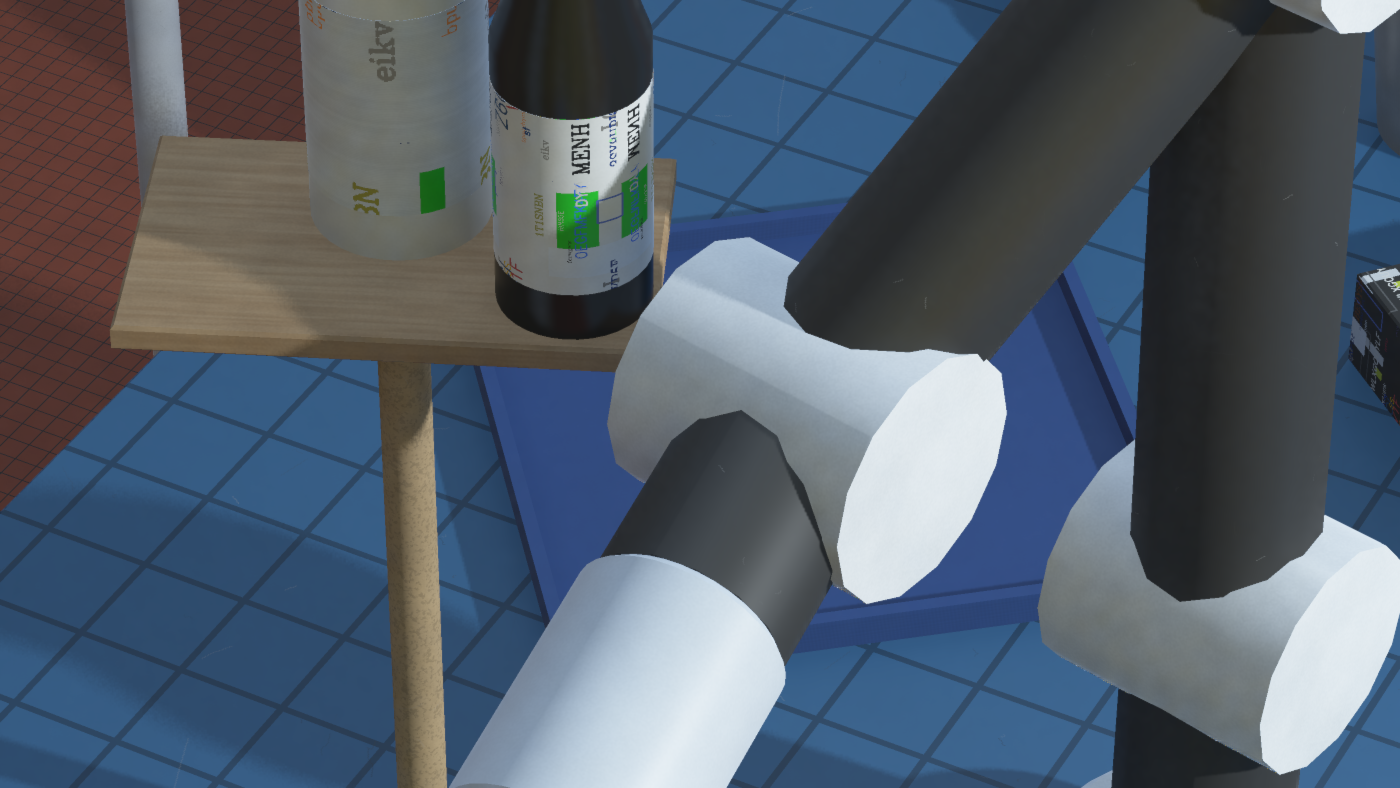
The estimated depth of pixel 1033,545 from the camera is 1.7 m.
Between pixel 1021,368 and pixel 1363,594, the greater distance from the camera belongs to pixel 1021,368.
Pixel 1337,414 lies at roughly 1.7 m from the camera.
